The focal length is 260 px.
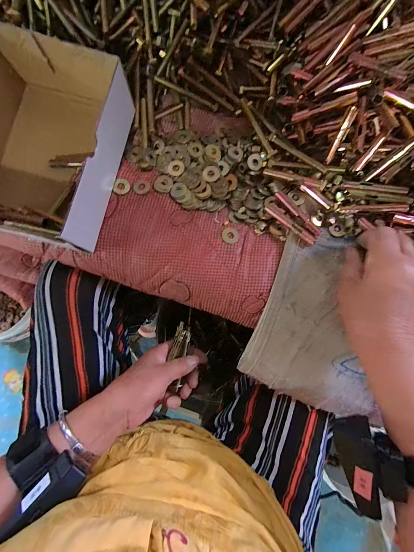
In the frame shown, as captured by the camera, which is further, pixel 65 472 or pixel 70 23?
pixel 70 23

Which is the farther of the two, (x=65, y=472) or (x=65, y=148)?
(x=65, y=148)

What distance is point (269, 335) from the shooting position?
0.294 meters

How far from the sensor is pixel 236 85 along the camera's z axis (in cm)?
34.0

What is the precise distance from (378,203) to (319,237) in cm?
7.2

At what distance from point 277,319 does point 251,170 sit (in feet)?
0.591

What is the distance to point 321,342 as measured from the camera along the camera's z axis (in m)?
0.286

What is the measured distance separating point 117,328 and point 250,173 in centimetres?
27.0

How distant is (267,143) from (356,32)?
0.463 feet

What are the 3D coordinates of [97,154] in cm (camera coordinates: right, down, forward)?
(-10.2, -11.4, 24.6)

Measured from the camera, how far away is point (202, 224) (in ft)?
0.993

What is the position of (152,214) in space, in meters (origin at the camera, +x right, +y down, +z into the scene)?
(-0.062, -0.070, 0.299)

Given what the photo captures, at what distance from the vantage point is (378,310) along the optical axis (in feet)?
0.762

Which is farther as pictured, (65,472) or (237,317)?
(237,317)

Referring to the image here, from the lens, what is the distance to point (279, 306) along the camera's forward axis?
284 millimetres

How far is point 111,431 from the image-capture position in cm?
28.0

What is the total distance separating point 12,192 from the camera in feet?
0.945

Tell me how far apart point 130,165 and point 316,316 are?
274 mm

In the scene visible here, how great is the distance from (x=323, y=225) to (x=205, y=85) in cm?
23.1

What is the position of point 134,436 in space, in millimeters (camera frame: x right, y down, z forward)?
(-83, 185, 303)

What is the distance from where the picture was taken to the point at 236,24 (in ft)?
1.103
